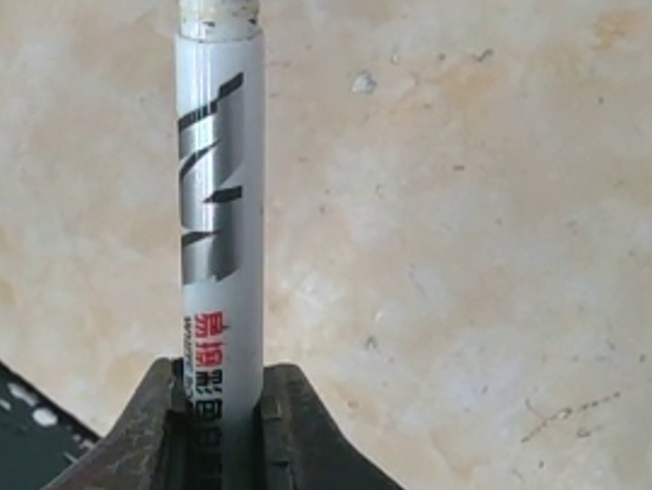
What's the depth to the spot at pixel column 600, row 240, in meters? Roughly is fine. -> It's 0.29 meters away.
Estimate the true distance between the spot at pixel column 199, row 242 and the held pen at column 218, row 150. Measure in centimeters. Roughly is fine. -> Roughly 1 centimeter.
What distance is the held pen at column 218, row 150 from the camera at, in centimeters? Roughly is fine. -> Looks like 11 centimeters.
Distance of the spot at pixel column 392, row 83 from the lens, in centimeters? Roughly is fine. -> Around 33 centimeters.
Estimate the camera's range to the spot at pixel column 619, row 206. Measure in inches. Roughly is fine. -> Around 11 inches.
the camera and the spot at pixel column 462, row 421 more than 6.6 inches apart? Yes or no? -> Yes
